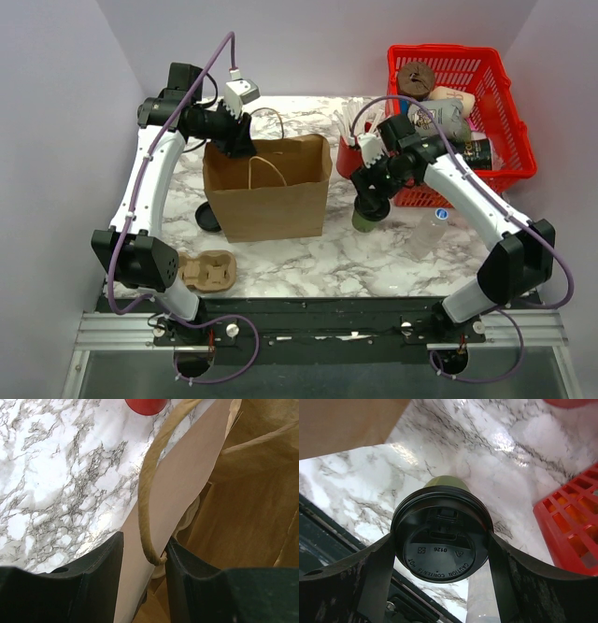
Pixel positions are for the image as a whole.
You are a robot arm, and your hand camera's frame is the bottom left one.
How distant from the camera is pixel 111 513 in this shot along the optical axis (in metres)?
0.408

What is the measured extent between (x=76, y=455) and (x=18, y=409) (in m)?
0.148

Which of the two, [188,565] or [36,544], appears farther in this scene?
[36,544]

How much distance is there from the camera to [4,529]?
37.0 cm

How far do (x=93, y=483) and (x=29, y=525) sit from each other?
0.524ft

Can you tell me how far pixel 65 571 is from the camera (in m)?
0.073

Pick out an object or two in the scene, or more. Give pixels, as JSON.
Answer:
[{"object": "rope handle", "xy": [143, 497]}]

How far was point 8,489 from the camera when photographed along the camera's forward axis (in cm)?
37.3

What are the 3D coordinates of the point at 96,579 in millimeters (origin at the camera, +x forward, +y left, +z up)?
(74, 22, -27)

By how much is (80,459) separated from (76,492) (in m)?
0.073

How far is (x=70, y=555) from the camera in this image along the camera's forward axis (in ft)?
1.285

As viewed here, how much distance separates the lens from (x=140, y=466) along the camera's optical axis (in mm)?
420

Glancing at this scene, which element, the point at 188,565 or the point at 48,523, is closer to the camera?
the point at 188,565

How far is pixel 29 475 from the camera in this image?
381 mm

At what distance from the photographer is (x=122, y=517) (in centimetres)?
41.2

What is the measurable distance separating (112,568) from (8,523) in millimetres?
380

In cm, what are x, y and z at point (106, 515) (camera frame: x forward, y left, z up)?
(40.6, 9.9, -0.5)

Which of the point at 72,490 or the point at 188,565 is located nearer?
the point at 188,565
